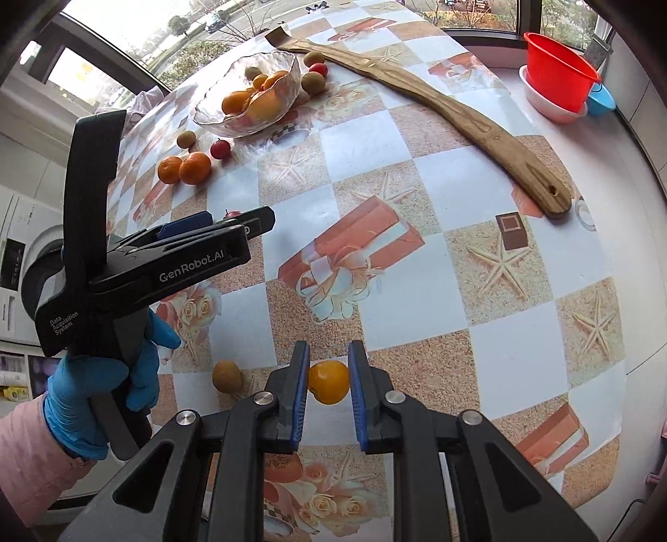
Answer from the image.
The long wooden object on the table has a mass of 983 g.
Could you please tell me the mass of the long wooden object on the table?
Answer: The long wooden object has a mass of 983 g.
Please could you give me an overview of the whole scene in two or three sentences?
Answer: A table by some windows is covered with a checkered cloth printed with starfish, gifts and roses. On it are a clear bowl of small fruits, several loose fruits and a long wooden object, with a red container stacked in a white one beyond the table. A person wearing blue gloves holds a black gripper device on the left, and two dark jaws reach in from the bottom.
What is the distance between the camera and the point at (428,261)? Measure in centimetres.
Answer: It's roughly 15.4 cm from the lens.
Range to the small brownish fruit at (227,376)? Measure in centimetres.
Answer: The small brownish fruit at (227,376) sits about 17.7 cm away.
For this image, determine the depth of the point at (313,494). Measure in centimetres.
Answer: The depth is 14.5 cm.
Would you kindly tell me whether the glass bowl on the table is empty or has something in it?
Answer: It has fruit in it.
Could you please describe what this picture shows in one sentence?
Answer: A gripper's two dark jaws are positioned around a small yellow-orange fruit on a table with a patterned cloth, while a gloved hand holds another gripper device at the left.
Please verify whether the lens is less than 28 cm from the yellow tomato at (328,381).
Answer: Yep.
